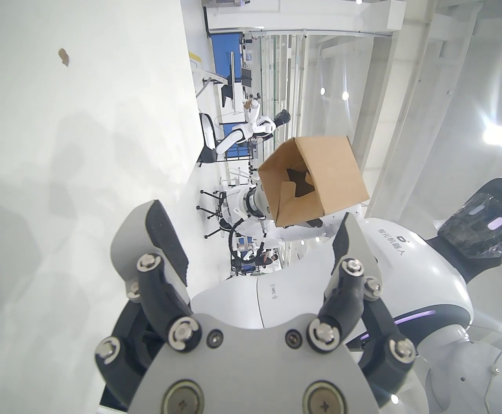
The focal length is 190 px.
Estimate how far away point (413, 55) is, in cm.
346.5
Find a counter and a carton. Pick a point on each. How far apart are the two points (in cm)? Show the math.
Counter: at (98, 117), depth ≈ 18.0 cm
Carton: at (332, 172), depth ≈ 18.7 cm
Difference across the image ≈ 24.3 cm
Depth difference = 18.7 - 18.0 = 0.7 cm
Straight-line distance = √(difference across the image² + depth difference²) = √(24.3² + 0.7²) = 24.3 cm
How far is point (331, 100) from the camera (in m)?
5.616
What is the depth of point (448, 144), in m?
3.401
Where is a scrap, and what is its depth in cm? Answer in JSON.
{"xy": [63, 57], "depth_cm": 13.8}
